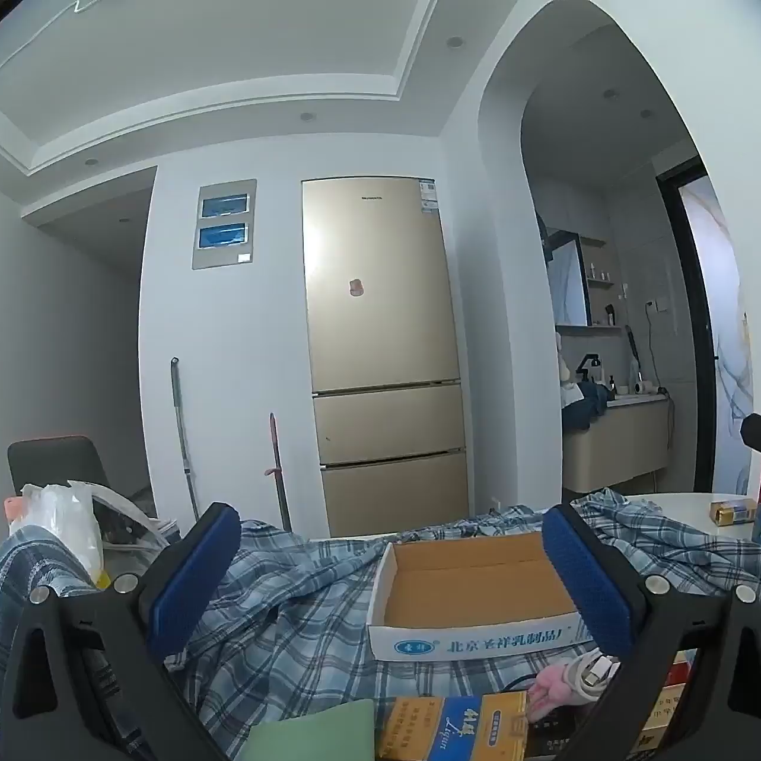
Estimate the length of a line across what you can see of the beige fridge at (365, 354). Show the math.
Physical size ≈ 51.3 cm
Opposite edges: (311, 360), (456, 346)
Size in pixels = √((456 − 311)² + (360 − 346)²) = 146 px
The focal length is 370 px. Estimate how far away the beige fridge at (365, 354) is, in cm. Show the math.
Depth = focal length × physical size ÷ size in pixels = 370 × 51.3 ÷ 146 = 130.0 cm
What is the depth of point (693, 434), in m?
1.57
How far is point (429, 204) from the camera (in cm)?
126.6
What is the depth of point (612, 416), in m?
1.48
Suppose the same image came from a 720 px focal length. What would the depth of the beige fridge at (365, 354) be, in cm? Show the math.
Depth = focal length × physical size ÷ size in pixels = 720 × 51.3 ÷ 146 = 253.0 cm
